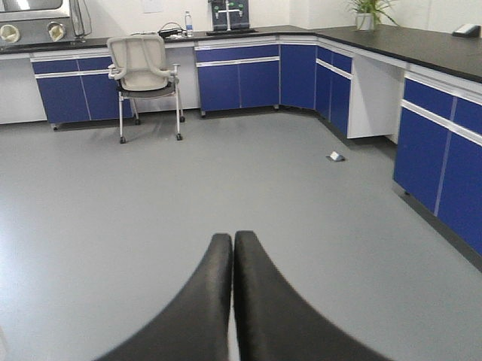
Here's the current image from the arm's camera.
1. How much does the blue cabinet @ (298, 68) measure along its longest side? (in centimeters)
55.2
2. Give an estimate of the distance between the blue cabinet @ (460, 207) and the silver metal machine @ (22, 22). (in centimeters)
348.1
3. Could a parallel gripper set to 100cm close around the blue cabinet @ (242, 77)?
yep
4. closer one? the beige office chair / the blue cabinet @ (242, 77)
beige office chair
